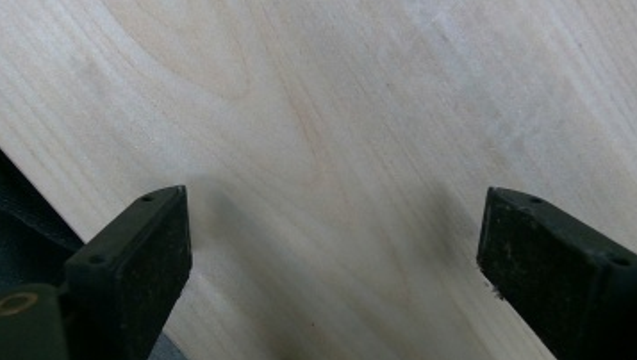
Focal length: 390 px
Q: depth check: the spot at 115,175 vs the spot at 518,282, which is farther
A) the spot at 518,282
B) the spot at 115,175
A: B
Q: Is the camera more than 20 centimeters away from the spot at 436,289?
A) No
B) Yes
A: A
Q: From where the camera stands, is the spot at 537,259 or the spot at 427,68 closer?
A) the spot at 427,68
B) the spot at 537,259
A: B
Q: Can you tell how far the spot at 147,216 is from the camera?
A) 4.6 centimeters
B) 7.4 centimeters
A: B
